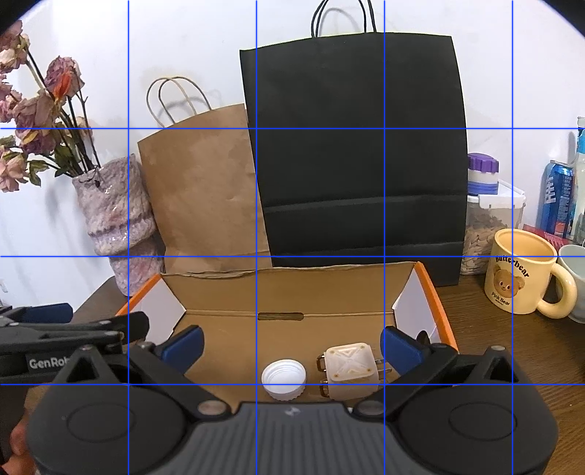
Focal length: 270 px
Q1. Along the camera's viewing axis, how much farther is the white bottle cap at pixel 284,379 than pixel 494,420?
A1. 19 cm

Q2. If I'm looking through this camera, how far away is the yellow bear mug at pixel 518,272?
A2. 23 cm

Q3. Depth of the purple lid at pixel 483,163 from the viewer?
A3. 26 cm

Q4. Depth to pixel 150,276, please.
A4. 44 cm

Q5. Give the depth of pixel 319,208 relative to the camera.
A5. 31 cm

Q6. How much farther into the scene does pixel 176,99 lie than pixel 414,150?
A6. 10 cm

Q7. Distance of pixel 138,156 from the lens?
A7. 41 cm

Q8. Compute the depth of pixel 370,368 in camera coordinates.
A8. 21 cm

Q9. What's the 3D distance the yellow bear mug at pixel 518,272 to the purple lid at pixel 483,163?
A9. 14 cm

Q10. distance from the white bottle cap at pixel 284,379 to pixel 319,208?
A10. 19 cm

